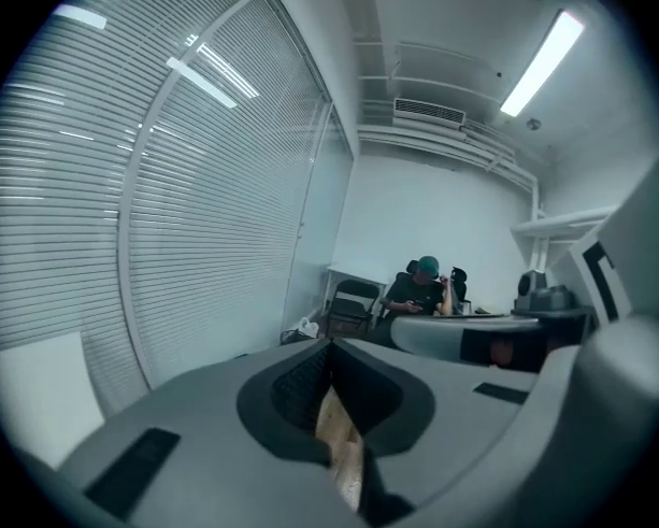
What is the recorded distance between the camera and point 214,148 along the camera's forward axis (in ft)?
1.583

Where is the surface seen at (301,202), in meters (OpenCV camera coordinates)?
(-0.218, -0.478, 1.193)

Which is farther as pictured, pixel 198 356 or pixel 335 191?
pixel 335 191

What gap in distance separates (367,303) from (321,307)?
0.628 metres

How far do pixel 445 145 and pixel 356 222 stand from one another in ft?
5.199

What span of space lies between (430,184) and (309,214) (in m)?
1.839

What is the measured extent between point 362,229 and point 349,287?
3.193ft

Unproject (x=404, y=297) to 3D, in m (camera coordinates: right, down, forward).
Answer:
(0.688, 0.307, 1.377)

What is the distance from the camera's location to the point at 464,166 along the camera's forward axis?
1688 mm

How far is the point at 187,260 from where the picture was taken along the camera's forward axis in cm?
51.3

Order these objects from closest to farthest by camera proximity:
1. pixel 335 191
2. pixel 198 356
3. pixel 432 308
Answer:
1. pixel 198 356
2. pixel 432 308
3. pixel 335 191

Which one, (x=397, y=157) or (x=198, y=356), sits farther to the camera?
(x=397, y=157)

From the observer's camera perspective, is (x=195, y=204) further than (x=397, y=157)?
No

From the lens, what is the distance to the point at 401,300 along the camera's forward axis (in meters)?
1.379

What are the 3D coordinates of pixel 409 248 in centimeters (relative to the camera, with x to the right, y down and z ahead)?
(106.1, -19.9, 200.7)

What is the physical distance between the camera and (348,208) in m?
2.209

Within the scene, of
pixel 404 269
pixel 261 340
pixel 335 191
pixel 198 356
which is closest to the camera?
pixel 198 356

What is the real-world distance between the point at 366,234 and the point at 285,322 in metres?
1.509

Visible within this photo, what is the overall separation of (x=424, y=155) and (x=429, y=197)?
0.699m

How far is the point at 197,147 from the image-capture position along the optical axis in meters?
0.418

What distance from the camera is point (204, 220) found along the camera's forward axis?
549 millimetres

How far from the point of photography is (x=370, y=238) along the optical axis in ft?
7.006

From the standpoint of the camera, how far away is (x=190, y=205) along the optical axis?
0.476 metres
